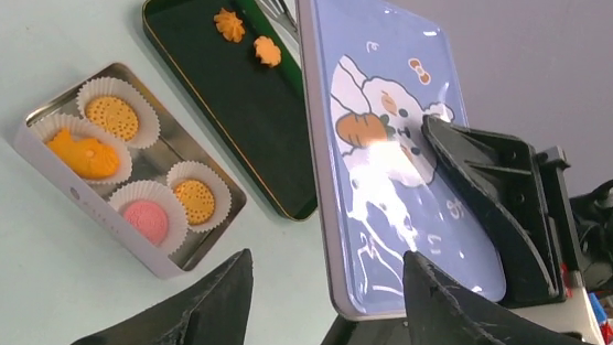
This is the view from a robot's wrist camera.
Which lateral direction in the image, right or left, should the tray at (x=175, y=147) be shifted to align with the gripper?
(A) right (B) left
A
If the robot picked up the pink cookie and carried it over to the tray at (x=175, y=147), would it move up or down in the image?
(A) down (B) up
B
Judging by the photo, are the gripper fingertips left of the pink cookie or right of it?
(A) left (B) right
B
